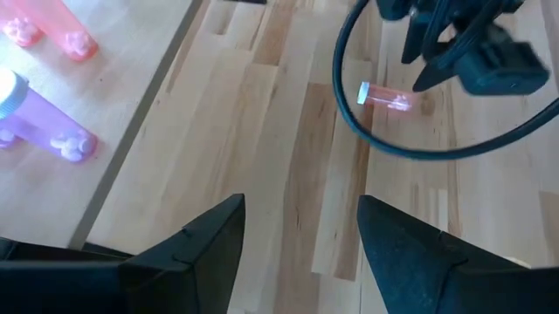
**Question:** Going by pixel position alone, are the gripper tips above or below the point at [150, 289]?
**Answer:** In the image, the gripper tips are above the point at [150, 289].

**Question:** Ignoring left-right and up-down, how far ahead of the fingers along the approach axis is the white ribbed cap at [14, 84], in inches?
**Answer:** That'd be 1.4 inches.

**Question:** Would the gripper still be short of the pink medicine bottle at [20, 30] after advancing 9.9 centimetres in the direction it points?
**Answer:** Yes

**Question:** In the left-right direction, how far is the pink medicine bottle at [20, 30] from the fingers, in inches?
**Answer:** Around 8.5 inches to the left.

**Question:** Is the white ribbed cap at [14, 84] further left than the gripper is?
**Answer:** Yes

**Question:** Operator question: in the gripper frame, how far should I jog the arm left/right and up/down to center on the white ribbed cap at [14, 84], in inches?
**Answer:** Move 5.3 inches to the left and 1.7 inches up.

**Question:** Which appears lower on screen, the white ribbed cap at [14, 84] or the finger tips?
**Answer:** The finger tips are lower in the picture.

